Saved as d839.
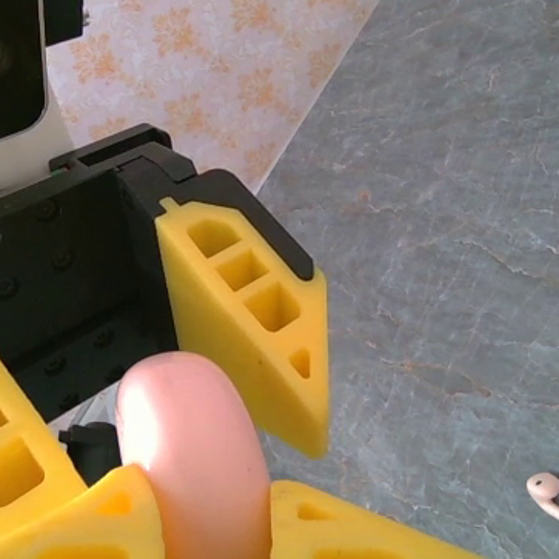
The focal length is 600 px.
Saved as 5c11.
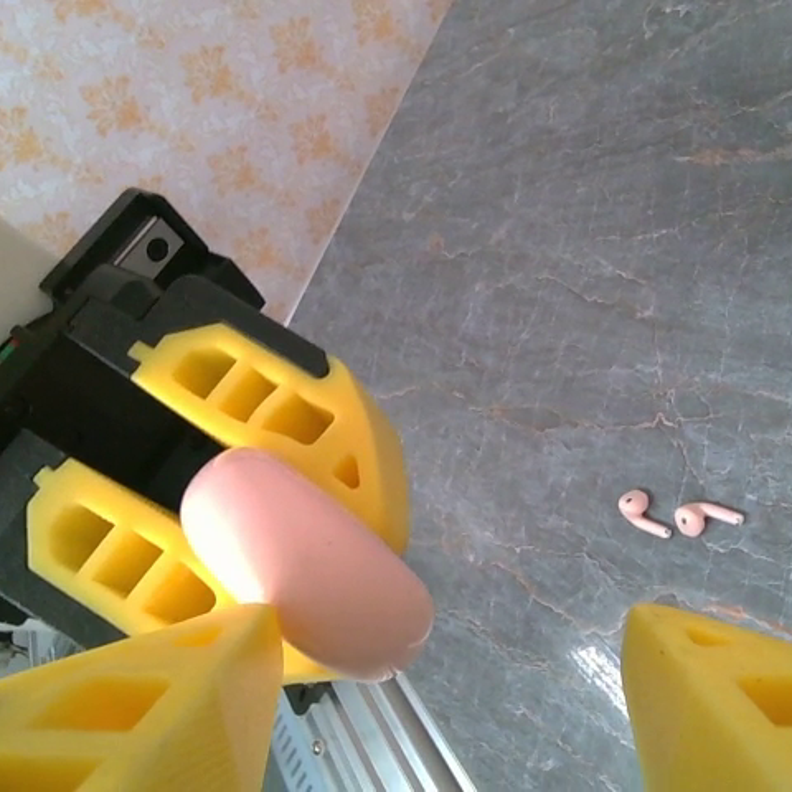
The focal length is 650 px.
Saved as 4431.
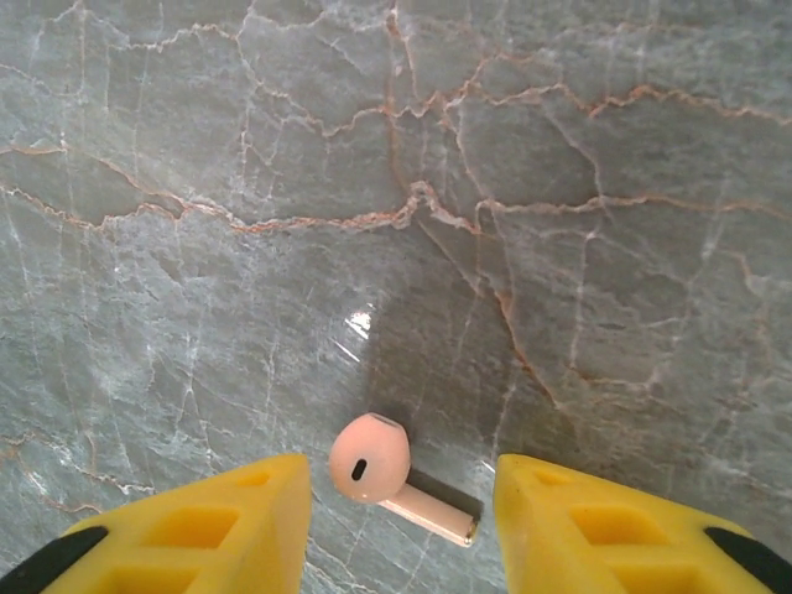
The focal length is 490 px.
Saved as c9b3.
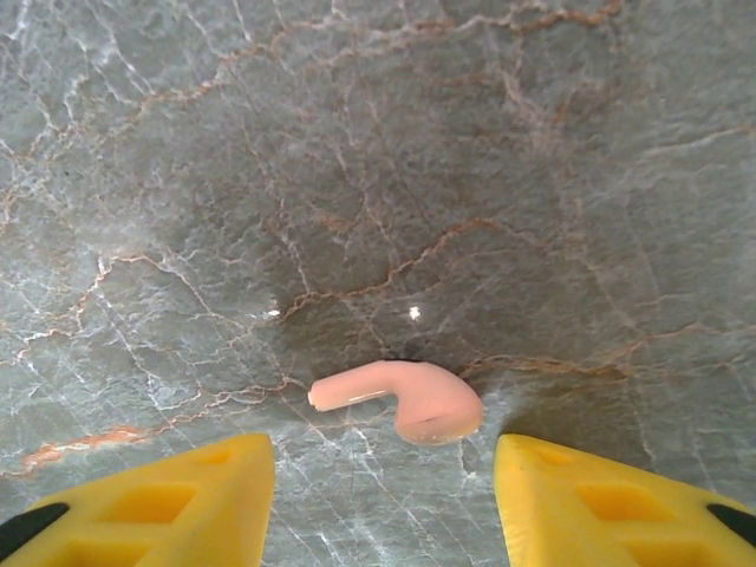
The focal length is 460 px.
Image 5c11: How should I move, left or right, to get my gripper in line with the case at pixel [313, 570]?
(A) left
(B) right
(A)
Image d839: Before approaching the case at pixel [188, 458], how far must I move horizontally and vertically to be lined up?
Left by 0.2 in / up by 0.5 in
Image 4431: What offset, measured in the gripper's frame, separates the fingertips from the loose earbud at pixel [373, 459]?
Left by 0.2 in / up by 0.2 in / back by 0.0 in
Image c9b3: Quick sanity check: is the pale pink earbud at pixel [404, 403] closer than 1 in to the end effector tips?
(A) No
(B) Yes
(B)
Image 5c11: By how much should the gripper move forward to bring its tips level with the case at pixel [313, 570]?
0.3 in
